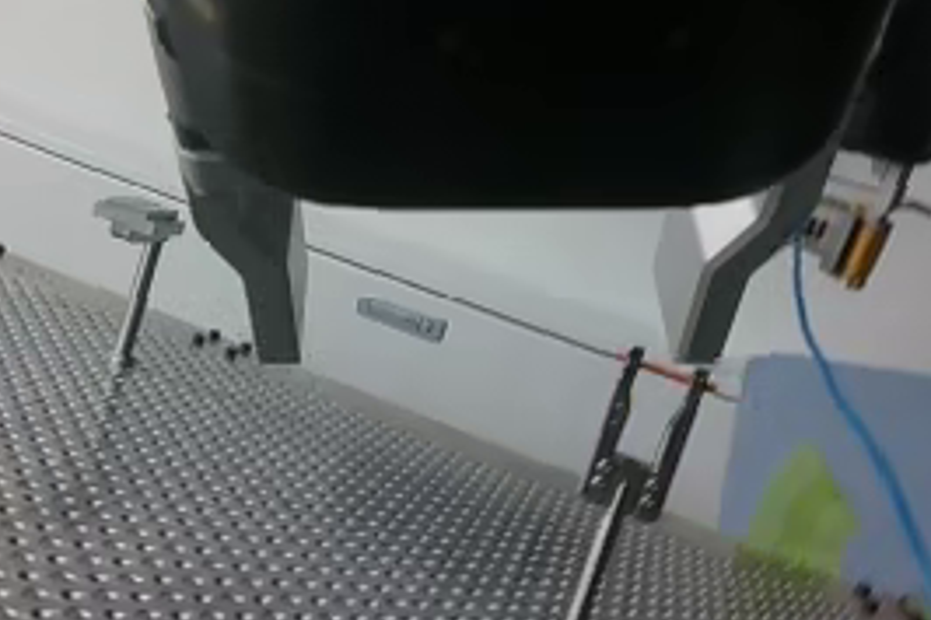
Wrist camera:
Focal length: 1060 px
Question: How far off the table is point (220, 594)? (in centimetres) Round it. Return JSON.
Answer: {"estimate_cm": 0}

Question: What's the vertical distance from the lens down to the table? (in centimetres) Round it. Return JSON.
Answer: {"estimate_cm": 22}

